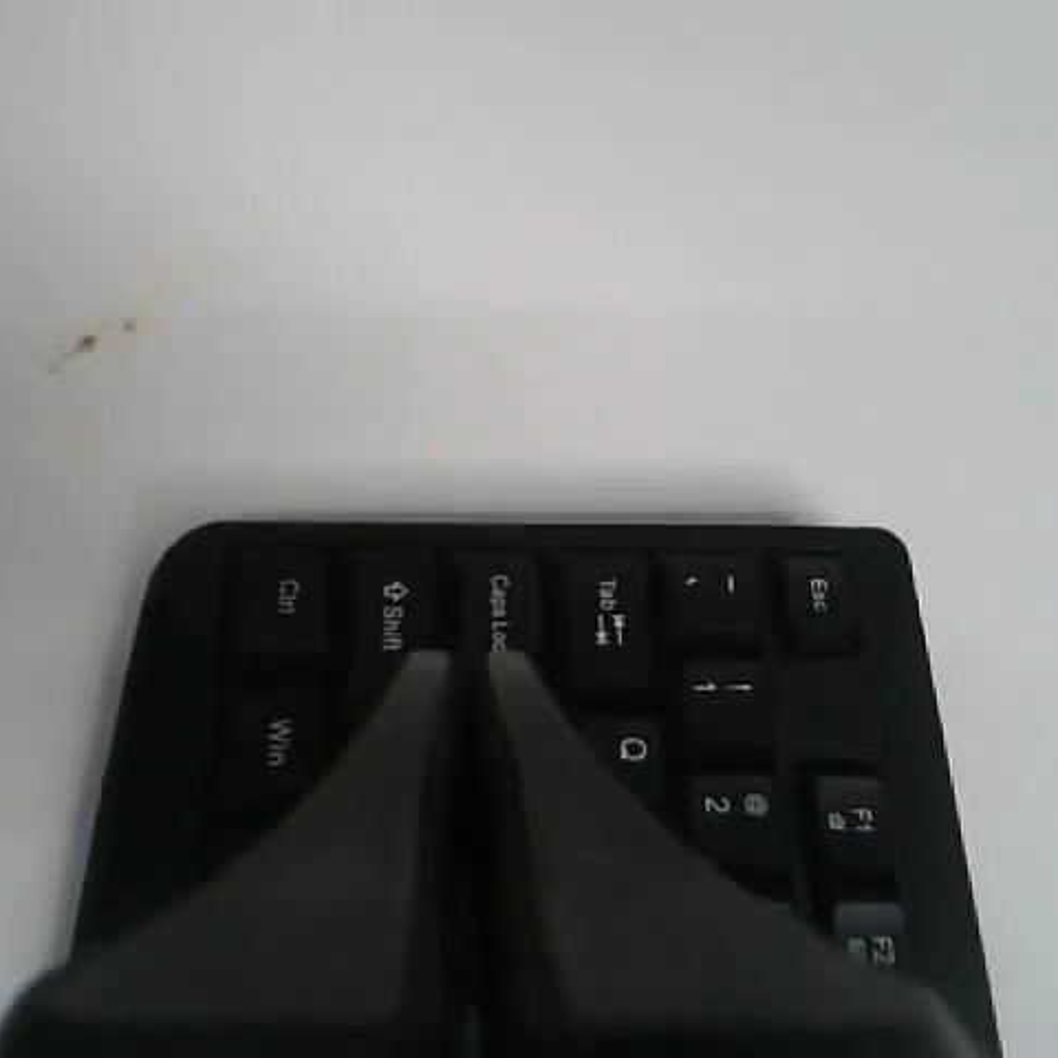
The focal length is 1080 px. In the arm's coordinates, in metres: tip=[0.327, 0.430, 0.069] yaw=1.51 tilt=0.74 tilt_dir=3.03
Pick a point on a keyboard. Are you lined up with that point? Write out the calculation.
Keyboard: at (741, 666)
Where the gripper would land if it went straight down: (428, 838)
Offset right in the image ≈ 0.052 m
Offset up in the image ≈ 0.028 m
Image right, in the arm's axes = (cos(yaw), sin(yaw)) = (cos(1.51), sin(1.51)) = (0.061, 0.998)
Image up, in the arm's axes = (-sin(yaw), cos(yaw)) = (-0.998, 0.061)
Move = offset right * image right + offset up * image up = 0.052 * (0.061, 0.998) + 0.028 * (-0.998, 0.061) = (-0.025, 0.054) m
New position = tip + move = (0.327, 0.430) + (-0.025, 0.054) = (0.302, 0.484) m
Length of the move = sqrt((-0.025)^2 + 0.054^2) = 0.060 m
Lined up (within 0.02 m)? 0.060 >= 0.02, so no
